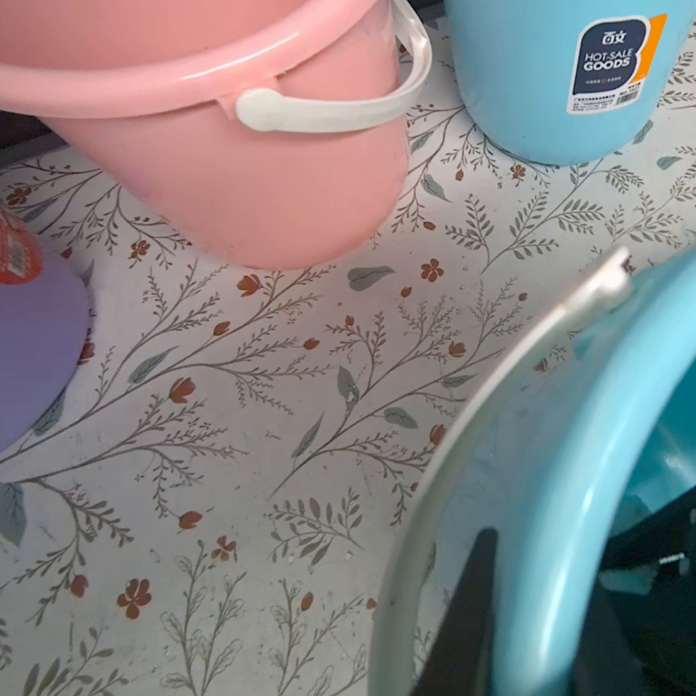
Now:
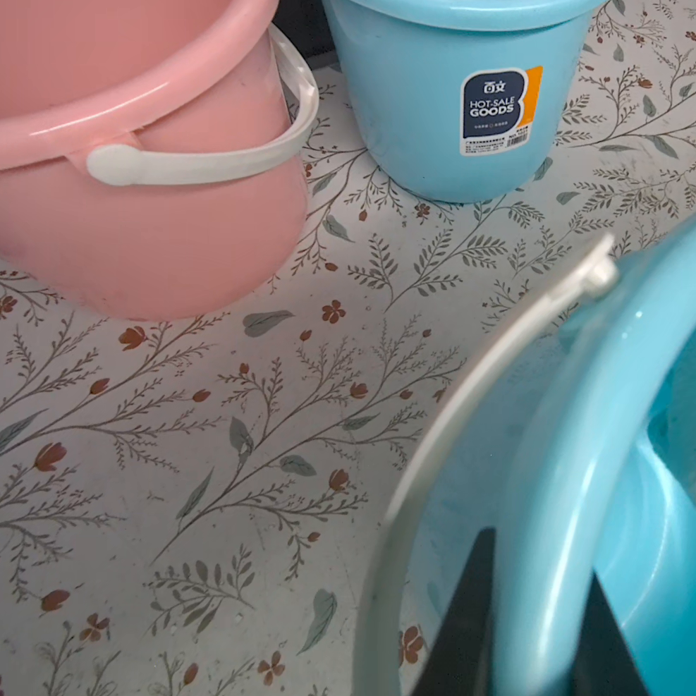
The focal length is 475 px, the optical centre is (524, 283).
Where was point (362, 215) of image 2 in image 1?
[459, 175]
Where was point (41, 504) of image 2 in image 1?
[175, 432]
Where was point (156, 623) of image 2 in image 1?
[275, 551]
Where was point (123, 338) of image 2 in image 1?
[241, 284]
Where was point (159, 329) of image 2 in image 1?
[272, 278]
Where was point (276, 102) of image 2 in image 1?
[391, 54]
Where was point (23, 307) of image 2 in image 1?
[155, 251]
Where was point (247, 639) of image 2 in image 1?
[357, 576]
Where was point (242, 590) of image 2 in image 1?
[351, 530]
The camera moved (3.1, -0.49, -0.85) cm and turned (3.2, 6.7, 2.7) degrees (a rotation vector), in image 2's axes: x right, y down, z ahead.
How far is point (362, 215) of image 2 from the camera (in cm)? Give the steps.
In image 1: (459, 175)
Lens distortion: small
With the camera's turn undone = (459, 175) rotated by (-3.2, -6.7, -2.7) degrees = (398, 205)
Parallax in x = 398 - 362 = 36 px
Pixels from centre = 398 - 524 = -126 px
Depth = (focal length * move right - pixels from centre * move ahead) / parallax = (475 * 3.1 - (-126) * (-0.85)) / 36 = (1472.5 - 107.1) / 36 = 1365.4 / 36 = 37.9 cm
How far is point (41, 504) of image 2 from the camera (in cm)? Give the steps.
In image 1: (175, 432)
Lens distortion: small, but non-square pixels can throw off triangulation
Depth: about 26.4 cm
